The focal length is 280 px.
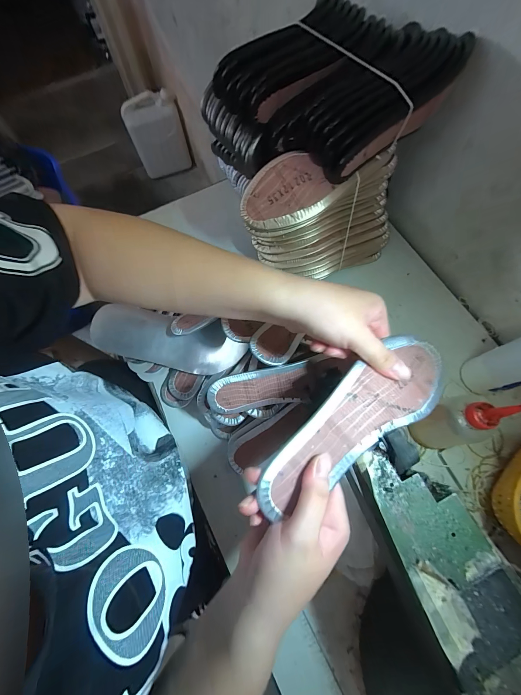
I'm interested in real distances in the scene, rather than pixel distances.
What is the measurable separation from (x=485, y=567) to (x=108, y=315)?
1.638ft

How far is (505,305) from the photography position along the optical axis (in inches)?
16.73

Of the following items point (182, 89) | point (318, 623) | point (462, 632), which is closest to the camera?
point (462, 632)

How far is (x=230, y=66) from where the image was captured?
29.0 cm

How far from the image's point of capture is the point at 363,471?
0.23 m

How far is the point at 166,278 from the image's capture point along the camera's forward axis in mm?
254

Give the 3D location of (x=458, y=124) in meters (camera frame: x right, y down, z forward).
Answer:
(0.248, -0.279, 0.345)

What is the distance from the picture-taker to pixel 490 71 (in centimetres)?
30.3

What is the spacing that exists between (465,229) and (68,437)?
1.802ft

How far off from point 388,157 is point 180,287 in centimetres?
31.9

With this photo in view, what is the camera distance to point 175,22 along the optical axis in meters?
0.93

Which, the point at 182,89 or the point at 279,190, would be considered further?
the point at 182,89

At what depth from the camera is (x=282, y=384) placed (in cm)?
33.8

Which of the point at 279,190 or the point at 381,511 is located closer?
the point at 381,511

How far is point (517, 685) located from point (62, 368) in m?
0.41

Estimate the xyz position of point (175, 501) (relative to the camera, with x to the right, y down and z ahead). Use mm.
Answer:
(-78, 140, 252)

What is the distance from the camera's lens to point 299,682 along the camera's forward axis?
1.055 feet

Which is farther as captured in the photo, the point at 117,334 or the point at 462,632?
the point at 117,334

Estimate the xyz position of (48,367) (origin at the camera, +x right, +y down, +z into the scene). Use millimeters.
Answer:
(-186, 18, 241)

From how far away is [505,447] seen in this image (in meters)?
0.39

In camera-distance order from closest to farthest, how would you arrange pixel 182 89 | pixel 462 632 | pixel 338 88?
pixel 462 632 < pixel 338 88 < pixel 182 89

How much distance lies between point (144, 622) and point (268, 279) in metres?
0.25

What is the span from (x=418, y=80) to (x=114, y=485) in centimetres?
47.0
